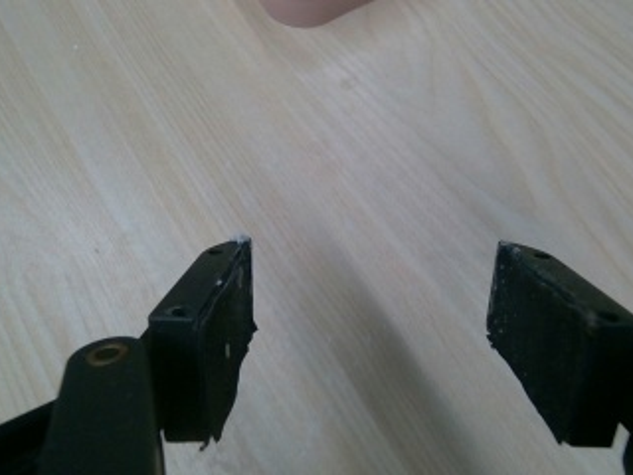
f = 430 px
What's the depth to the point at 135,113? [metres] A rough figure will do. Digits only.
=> 0.18
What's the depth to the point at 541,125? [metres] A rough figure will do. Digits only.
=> 0.17
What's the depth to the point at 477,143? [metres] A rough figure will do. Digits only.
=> 0.17
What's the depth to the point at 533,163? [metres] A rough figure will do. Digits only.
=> 0.17
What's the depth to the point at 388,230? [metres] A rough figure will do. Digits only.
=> 0.16
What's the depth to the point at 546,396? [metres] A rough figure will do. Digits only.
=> 0.08
